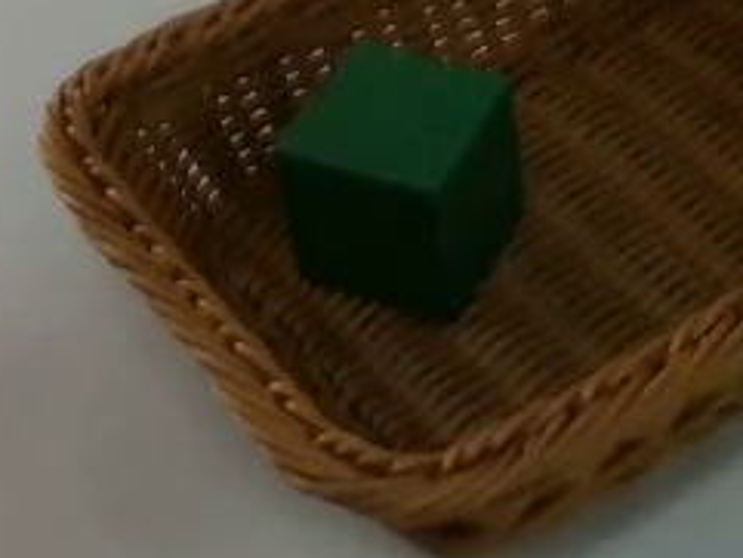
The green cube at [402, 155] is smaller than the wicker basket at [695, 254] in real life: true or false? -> true
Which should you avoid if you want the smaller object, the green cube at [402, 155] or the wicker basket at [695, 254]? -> the wicker basket
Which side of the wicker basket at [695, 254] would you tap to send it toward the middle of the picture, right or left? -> right
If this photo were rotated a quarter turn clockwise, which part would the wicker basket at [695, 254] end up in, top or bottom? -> bottom
